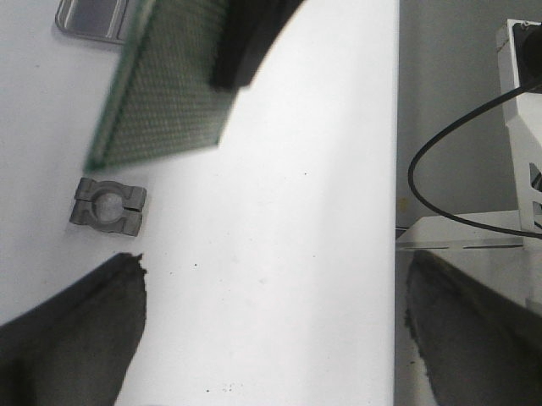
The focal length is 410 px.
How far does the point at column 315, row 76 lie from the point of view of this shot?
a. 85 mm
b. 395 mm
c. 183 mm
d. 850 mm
b
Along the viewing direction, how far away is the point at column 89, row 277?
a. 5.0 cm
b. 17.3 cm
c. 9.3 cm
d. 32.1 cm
c
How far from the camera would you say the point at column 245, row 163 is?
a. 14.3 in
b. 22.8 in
a
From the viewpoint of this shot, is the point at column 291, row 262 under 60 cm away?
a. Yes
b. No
a
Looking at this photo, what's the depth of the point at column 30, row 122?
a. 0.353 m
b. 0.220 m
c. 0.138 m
a
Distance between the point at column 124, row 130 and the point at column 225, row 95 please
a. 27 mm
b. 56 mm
b
